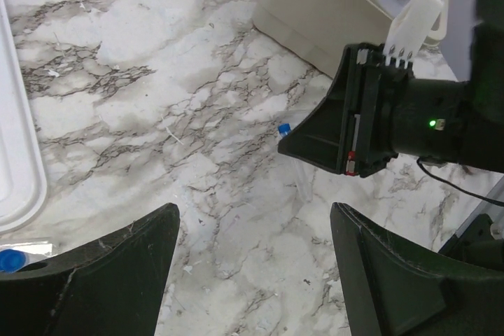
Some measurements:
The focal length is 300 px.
**Question:** If the image were mirrored left to right before planning, on which side, left or right, would the lid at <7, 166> appear? Return JSON.
**Answer:** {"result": "right"}

**Question:** With y measured downward from the top of the image, whose center has the lower y number, the lid or the blue cap at <9, 262>? Return JSON.
**Answer:** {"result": "the lid"}

